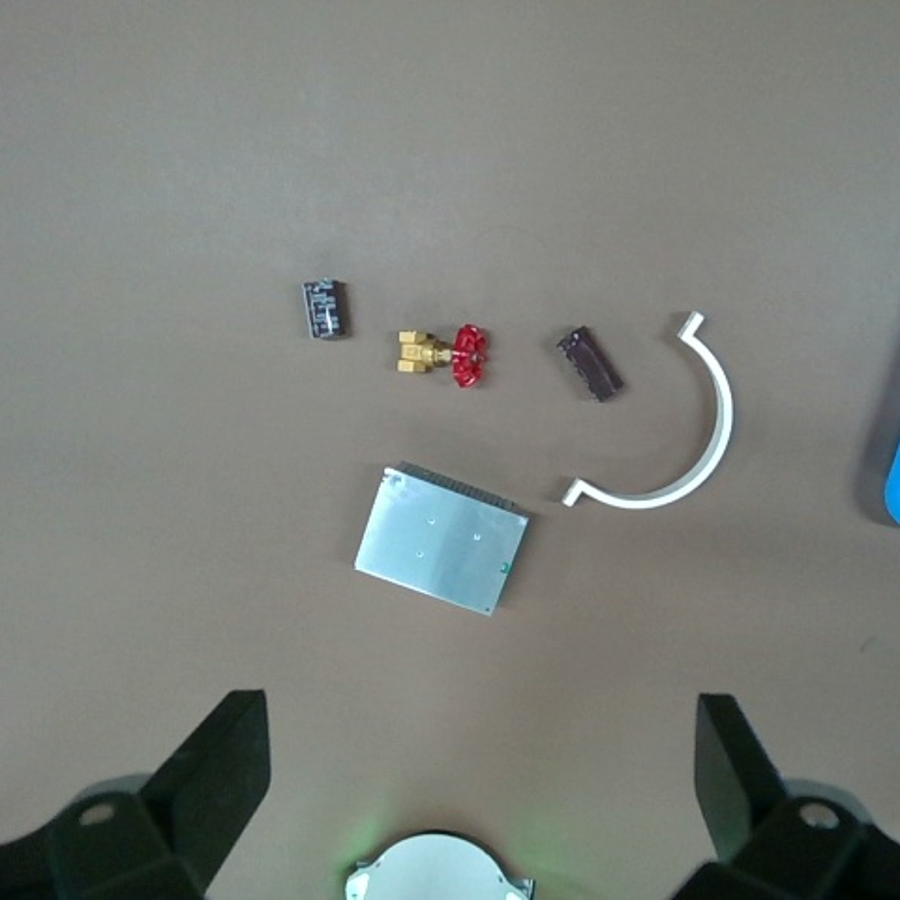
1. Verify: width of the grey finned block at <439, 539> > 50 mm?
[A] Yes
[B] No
A
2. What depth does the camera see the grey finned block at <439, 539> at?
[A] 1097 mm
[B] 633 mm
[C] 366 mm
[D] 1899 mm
B
